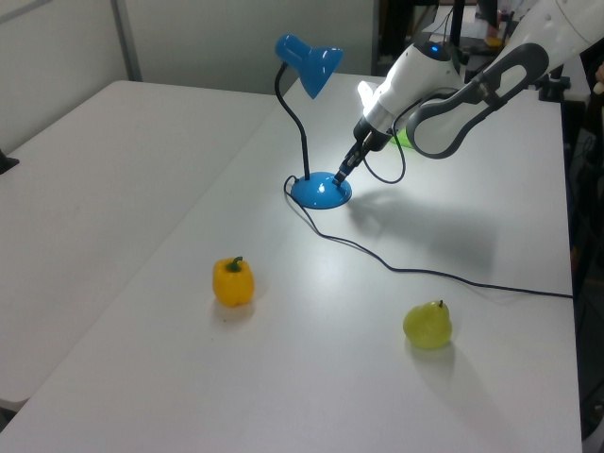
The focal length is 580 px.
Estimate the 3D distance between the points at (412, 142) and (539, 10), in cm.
28.2
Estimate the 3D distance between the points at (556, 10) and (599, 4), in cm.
5.9
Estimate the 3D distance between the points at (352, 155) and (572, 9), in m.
0.472
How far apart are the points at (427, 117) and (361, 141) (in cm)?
19.7
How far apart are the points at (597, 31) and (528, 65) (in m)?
0.108
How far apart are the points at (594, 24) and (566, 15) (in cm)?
4.1
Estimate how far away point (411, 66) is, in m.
1.024
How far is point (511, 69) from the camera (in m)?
0.903
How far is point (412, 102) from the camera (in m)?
1.066
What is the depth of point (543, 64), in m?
0.892
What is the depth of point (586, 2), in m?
0.849
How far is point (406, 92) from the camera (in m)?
1.049
